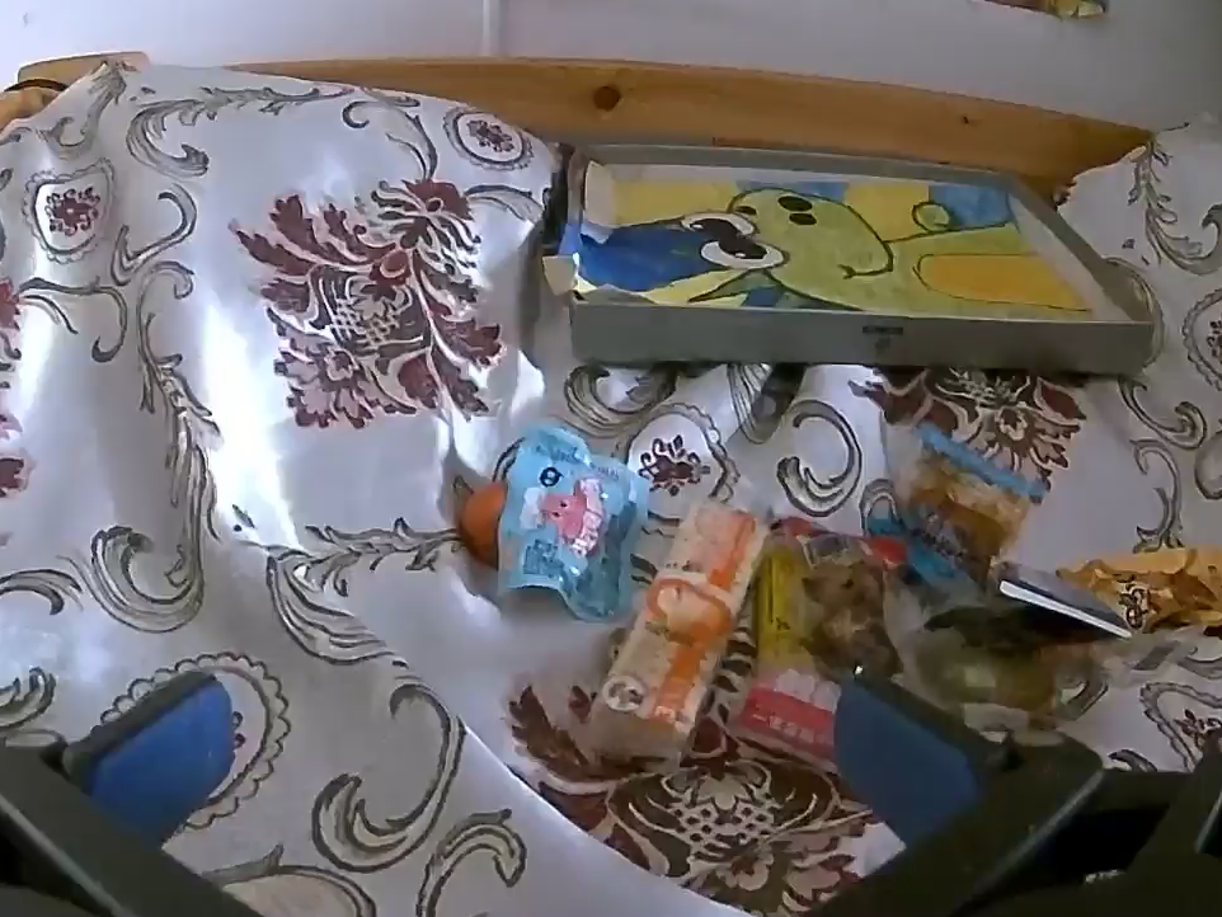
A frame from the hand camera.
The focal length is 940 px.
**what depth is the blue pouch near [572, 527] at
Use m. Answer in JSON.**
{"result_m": 0.391}

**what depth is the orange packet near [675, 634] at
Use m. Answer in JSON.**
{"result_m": 0.334}

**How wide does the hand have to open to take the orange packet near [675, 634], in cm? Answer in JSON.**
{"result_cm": 3.6}

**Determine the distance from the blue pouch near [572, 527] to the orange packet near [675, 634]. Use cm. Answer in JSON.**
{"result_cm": 7.6}

